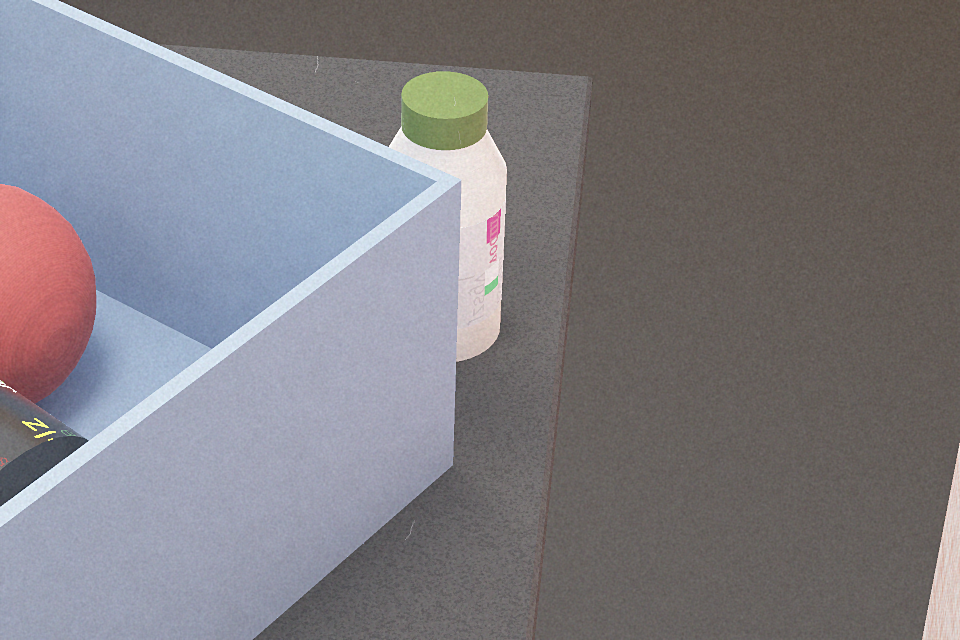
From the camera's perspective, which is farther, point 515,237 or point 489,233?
point 515,237

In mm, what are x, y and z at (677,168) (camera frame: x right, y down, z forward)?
(176, -135, 2269)

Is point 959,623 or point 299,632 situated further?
point 959,623

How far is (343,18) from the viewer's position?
2.45m

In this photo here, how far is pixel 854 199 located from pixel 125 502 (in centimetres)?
158.7

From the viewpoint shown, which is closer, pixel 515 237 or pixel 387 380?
pixel 387 380

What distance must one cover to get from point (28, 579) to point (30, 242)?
182mm

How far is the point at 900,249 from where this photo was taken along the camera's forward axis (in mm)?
2183

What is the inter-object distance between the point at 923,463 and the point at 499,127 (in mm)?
993

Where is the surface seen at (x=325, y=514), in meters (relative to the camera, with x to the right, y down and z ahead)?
(-0.050, 0.063, 0.819)

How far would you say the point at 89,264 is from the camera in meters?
0.87

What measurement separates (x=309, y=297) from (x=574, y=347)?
1.31 m

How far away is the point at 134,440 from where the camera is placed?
71.1cm

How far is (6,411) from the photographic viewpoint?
2.497ft

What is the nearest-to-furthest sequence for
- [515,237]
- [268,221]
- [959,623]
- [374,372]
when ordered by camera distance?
[374,372] < [268,221] < [515,237] < [959,623]

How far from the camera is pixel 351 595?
829mm

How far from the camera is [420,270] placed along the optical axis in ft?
2.65

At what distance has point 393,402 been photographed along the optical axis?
0.83 m

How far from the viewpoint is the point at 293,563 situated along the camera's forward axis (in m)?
0.81

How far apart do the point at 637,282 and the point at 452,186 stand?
1.34 metres

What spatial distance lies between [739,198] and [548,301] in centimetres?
129.9

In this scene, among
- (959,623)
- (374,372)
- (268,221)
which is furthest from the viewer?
(959,623)

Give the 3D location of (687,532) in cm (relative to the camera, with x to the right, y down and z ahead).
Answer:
(15.4, 15.8, 189.4)
